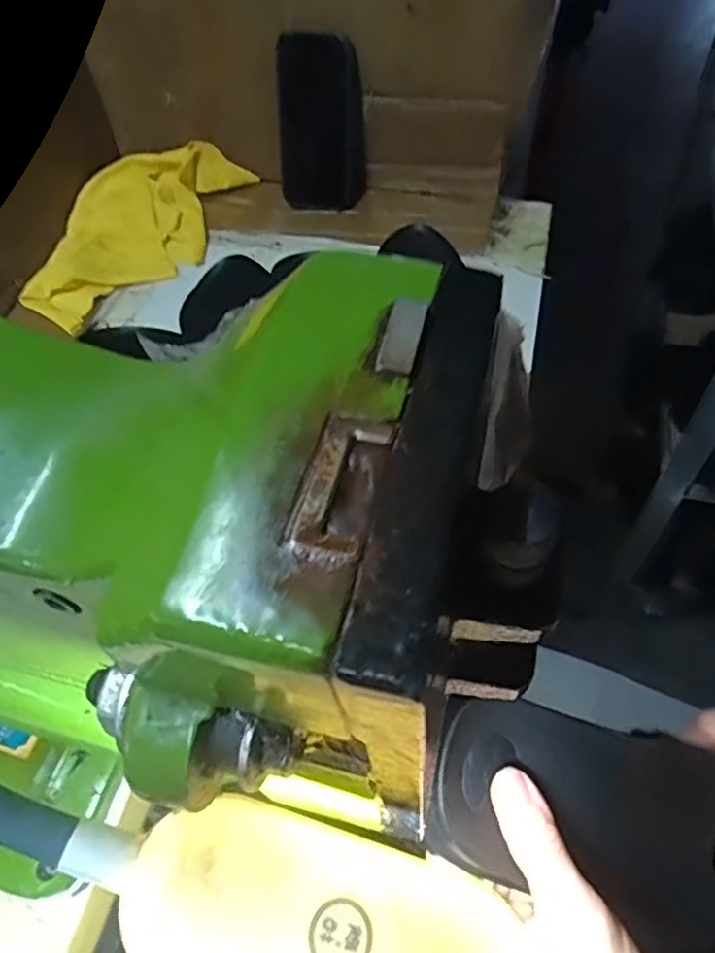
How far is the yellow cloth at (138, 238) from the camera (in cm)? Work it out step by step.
Edges: (204, 141), (65, 333)
Actual size ≈ 26.8 cm
Apparent size = √((204 − 65)² + (333 − 141)²) = 237 px
Focal length ≈ 640 px
Depth = focal length × actual size / apparent size = 640 × 26.8 / 237 = 72.4 cm
